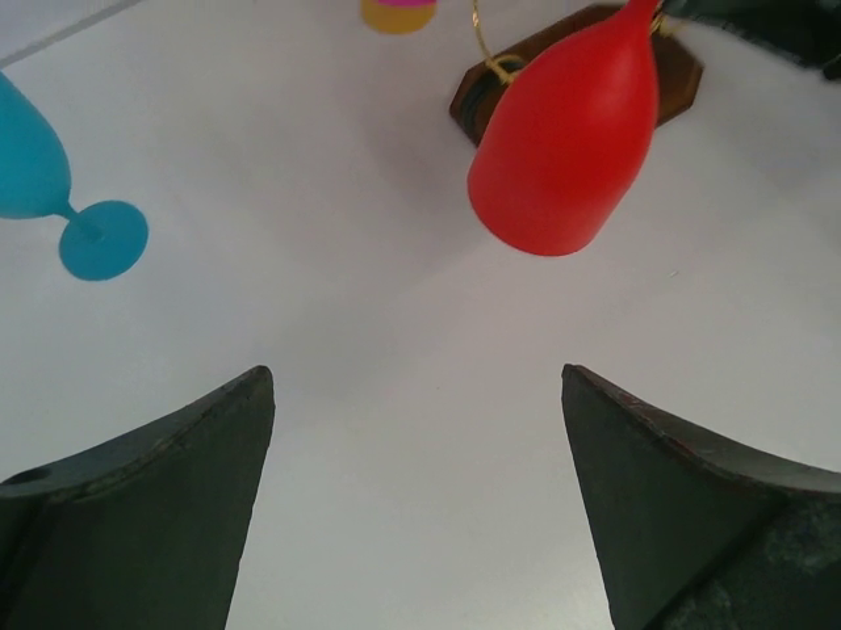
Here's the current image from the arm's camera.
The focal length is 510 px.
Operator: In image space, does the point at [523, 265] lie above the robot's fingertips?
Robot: Yes.
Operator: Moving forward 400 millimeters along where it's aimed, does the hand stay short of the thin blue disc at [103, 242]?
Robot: No.
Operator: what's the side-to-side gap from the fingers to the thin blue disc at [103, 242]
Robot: Left: 10.4 inches.
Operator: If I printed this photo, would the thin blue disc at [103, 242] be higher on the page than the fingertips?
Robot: Yes.
